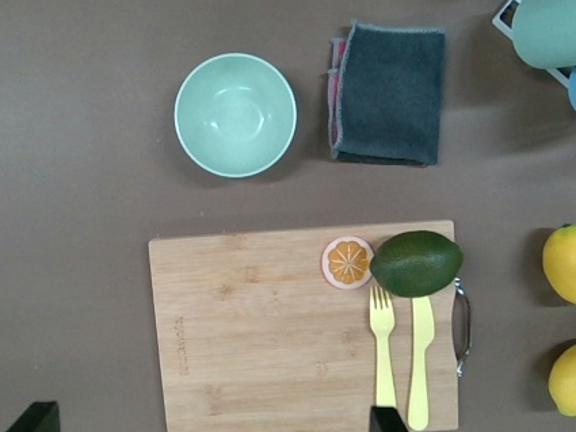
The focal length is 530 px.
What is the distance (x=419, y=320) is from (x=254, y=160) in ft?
0.81

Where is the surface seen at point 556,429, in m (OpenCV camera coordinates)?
(0.306, 0.245, 0.610)

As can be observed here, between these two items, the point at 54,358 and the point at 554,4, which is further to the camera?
the point at 54,358

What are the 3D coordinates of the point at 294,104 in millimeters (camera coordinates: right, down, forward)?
(6, -109, 517)

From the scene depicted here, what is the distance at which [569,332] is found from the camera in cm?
59.9

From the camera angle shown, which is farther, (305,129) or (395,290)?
(305,129)

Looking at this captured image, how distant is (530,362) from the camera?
601 mm

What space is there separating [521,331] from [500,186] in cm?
16.5

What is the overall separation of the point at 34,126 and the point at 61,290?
7.33 inches

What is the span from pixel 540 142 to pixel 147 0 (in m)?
0.45

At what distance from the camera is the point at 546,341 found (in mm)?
600

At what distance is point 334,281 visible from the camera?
1.865 ft

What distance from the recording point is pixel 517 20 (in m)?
0.51

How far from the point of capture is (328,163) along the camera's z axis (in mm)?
574

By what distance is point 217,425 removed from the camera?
587mm

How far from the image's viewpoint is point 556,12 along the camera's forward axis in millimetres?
465

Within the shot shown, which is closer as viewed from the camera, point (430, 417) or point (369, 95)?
point (369, 95)

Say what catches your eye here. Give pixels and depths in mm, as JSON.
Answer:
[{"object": "wooden cutting board", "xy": [270, 340], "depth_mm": 577}]
